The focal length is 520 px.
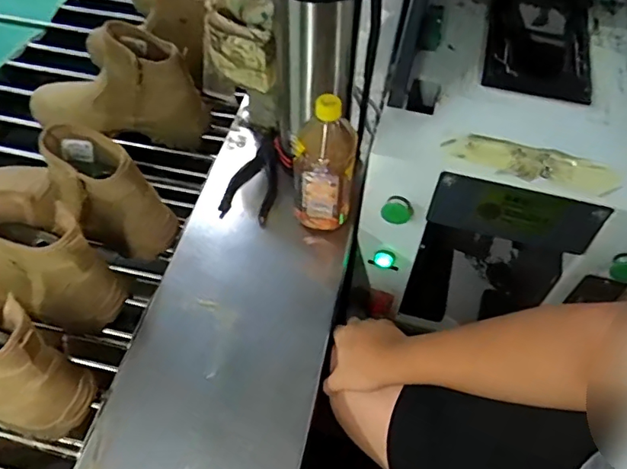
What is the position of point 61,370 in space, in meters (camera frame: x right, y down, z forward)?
(-0.283, 0.152, 0.577)

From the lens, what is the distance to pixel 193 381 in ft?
2.085

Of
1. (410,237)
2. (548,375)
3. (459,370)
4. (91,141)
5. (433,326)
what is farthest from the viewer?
(433,326)

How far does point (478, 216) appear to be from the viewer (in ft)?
2.203

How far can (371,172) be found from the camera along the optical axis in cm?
68.9

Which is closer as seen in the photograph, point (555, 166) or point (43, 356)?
point (43, 356)

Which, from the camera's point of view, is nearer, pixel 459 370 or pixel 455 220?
pixel 459 370

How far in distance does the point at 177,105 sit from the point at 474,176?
0.492 m

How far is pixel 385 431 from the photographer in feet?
2.001

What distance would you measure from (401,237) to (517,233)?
0.542 ft

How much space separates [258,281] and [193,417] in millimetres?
201

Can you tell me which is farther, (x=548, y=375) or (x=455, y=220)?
(x=455, y=220)

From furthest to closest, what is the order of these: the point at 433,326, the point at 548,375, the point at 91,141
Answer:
the point at 433,326
the point at 91,141
the point at 548,375

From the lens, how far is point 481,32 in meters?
0.810

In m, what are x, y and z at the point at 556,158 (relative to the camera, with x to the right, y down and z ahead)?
(0.306, -0.095, 0.651)

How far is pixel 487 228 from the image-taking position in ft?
2.254

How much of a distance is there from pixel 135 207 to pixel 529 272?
0.733m

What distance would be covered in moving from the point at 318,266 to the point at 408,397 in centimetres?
23.9

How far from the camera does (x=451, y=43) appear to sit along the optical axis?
80.4cm

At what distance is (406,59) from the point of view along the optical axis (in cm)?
75.1

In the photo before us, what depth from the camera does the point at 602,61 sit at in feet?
2.592

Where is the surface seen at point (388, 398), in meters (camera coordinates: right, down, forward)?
(0.087, 0.192, 0.602)

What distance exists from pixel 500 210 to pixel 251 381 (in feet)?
1.262
